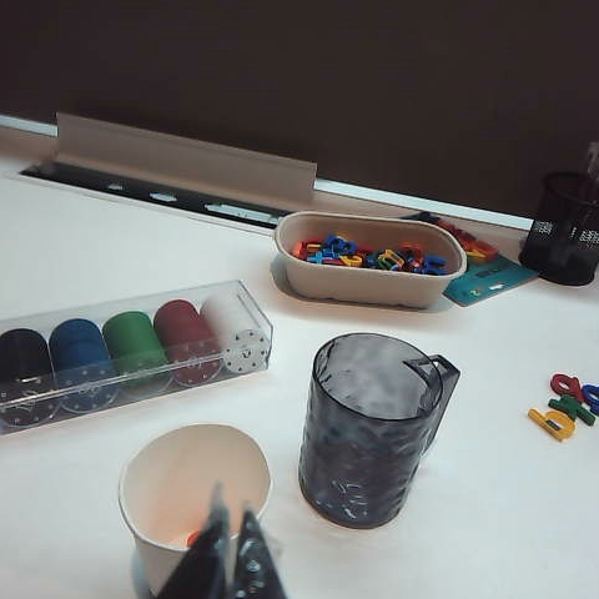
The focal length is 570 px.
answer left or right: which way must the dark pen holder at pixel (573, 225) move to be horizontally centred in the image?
Left
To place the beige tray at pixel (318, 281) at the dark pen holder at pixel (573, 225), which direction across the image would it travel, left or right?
Right
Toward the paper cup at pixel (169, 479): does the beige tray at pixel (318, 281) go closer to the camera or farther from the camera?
Closer
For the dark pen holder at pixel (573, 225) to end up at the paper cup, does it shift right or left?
Left
